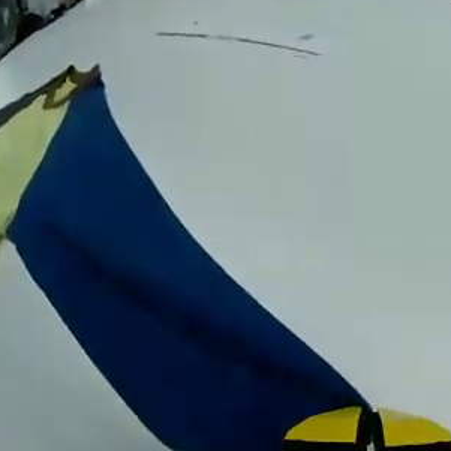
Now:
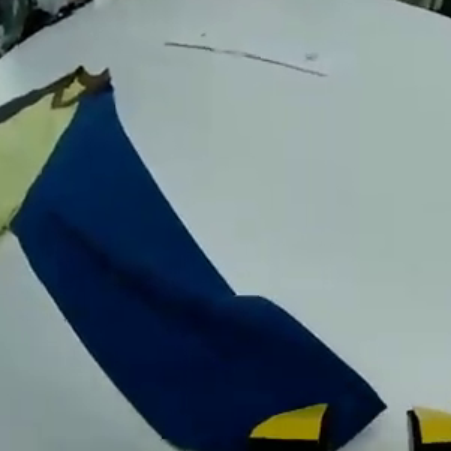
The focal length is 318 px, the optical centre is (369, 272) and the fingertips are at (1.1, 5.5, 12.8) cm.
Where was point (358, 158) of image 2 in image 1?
[358, 138]
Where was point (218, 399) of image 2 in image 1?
[222, 402]
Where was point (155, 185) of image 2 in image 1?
[149, 180]
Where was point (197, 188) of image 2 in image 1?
[190, 179]
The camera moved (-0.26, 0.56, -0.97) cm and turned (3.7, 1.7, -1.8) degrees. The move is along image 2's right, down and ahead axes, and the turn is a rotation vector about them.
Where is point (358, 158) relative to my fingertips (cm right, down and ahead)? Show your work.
Same point in image 1: (358, 138)
Lens distortion: small
With the camera's turn undone = (358, 138) rotated by (-3.7, -1.7, 1.8) degrees = (353, 161)
Parallax in x = 353 - 358 = -5 px, too small to triangulate
Estimated depth ≈ 23.5 cm
Right of the camera ≈ -0.8 cm
Down from the camera ≈ -8.9 cm
From the fingertips = (right, down, depth) - fingertips = (-0.8, -8.9, 23.5) - (1.1, 5.5, 12.8) = (-1.9, -14.4, 10.7) cm
Would closing now pinch that exact spot? no
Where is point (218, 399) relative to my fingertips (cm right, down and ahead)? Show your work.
Same point in image 1: (222, 402)
Lens distortion: large, but it has little effect on this depth
With the camera's turn undone = (222, 402) rotated by (-3.7, -1.7, 1.8) degrees = (201, 424)
Parallax in y = 424 - 399 = 25 px
Pixels from centre = 424 - 272 = 152 px
Depth = (focal length × move down - pixels from centre × move ahead) / parallax = (318 × 0.56 - 152 × (-0.97)) / 25 = (178.08 - (-147.44)) / 25 = 325.52 / 25 = 13.0 cm
Right of the camera ≈ -7.1 cm
Down from the camera ≈ 6.1 cm
From the fingertips = (right, down, depth) - fingertips = (-7.1, 6.1, 13.0) - (1.1, 5.5, 12.8) = (-8.2, 0.6, 0.2) cm
Would closing now pinch that exact spot? no
